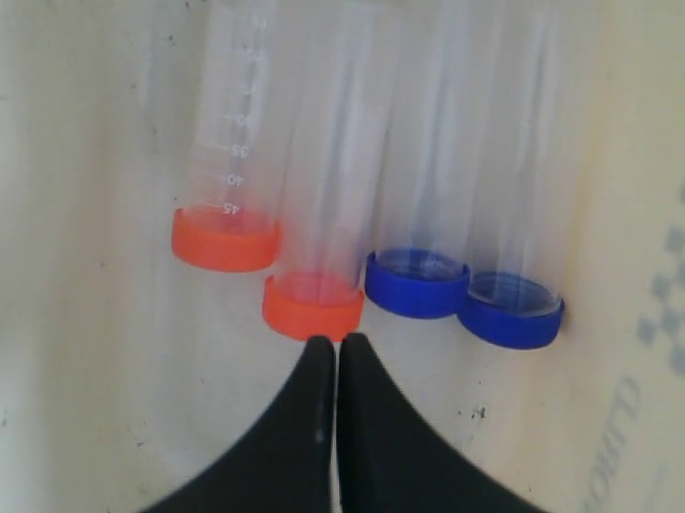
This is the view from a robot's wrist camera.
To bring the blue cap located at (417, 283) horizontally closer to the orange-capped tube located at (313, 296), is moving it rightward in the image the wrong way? Yes
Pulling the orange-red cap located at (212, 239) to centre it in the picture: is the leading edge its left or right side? Right
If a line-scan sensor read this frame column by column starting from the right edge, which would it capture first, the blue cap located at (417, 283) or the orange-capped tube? The blue cap
